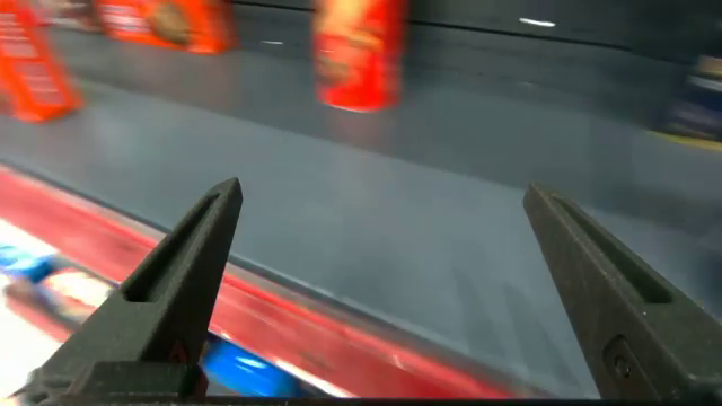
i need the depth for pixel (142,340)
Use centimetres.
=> That's 6.6 cm.
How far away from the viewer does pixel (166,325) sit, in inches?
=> It's about 2.8 in away.
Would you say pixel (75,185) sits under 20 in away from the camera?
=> yes
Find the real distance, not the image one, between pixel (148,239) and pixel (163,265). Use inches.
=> Straight line: 6.7 in.
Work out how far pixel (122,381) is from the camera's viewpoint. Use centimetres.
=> Its depth is about 5.7 cm.
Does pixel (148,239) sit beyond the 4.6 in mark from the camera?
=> yes
